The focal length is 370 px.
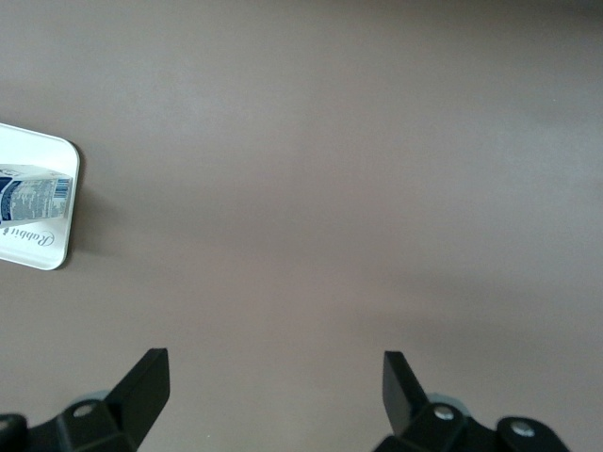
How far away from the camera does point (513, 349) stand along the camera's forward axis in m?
0.59

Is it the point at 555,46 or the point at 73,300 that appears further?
the point at 73,300

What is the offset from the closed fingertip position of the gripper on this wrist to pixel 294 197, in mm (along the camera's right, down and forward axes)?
(-4, -107, 409)

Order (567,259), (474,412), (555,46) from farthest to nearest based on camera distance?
1. (474,412)
2. (567,259)
3. (555,46)

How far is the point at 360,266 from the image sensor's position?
23.01 inches

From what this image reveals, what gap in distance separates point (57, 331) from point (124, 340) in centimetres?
12.3

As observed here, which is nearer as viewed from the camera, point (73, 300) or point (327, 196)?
point (327, 196)

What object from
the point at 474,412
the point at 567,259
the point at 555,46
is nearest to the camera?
the point at 555,46

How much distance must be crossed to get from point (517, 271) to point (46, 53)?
812mm

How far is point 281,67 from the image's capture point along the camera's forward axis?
544 millimetres

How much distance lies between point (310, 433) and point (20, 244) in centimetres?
59.1

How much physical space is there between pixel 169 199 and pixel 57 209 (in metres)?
0.18

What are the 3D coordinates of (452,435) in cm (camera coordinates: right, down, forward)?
(3.9, 5.5, 9.5)

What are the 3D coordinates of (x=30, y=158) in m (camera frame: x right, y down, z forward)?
(-0.441, -0.111, 0.583)

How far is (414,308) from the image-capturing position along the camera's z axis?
59.0cm

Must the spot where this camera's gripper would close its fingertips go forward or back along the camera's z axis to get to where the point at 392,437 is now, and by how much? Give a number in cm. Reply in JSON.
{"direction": "back", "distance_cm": 7.7}

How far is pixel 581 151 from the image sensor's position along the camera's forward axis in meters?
0.54

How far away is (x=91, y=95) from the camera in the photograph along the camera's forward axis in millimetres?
567

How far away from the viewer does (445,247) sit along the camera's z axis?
0.57m

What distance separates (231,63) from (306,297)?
0.38 metres

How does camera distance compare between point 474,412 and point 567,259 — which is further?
point 474,412

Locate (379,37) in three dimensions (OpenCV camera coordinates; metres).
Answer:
(0.110, -0.278, 0.530)

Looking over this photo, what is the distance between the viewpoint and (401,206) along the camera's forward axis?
1.856ft

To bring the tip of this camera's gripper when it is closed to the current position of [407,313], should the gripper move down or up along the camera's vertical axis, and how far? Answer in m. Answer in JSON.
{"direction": "down", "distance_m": 0.080}

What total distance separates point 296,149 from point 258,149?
0.06 metres

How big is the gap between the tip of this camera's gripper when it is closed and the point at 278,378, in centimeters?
50.1

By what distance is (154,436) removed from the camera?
655 millimetres
